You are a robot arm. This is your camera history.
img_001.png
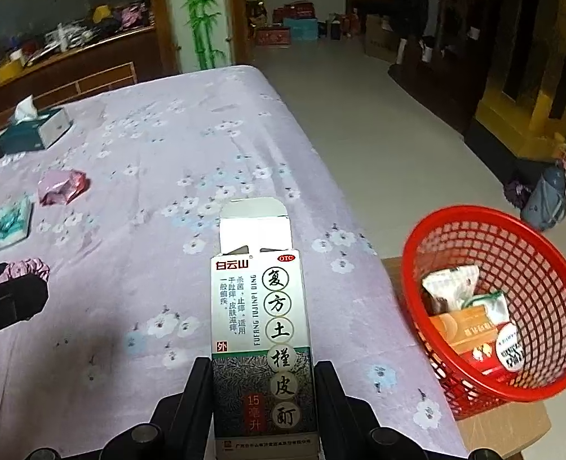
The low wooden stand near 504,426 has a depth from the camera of 0.319 m.
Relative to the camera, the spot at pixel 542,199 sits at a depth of 1.345 m.
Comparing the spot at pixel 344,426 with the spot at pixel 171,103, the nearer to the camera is the spot at pixel 344,426.
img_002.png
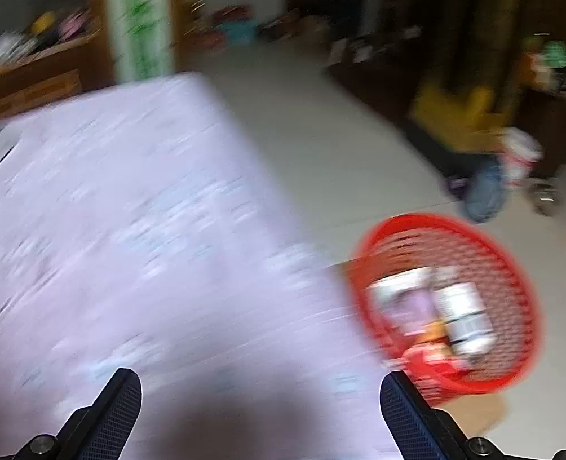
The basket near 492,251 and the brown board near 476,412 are 0.228 m apart.
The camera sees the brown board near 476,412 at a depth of 0.378 m.
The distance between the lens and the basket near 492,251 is 0.350 m.
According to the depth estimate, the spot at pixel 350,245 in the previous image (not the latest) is 0.322 m from the camera.
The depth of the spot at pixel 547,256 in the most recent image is 1.565 m.
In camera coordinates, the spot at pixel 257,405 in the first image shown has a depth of 0.102 m.
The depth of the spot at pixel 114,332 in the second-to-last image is 0.263 m.
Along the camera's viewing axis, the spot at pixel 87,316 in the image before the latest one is 0.275 m out.
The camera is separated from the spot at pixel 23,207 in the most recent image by 0.389 m.
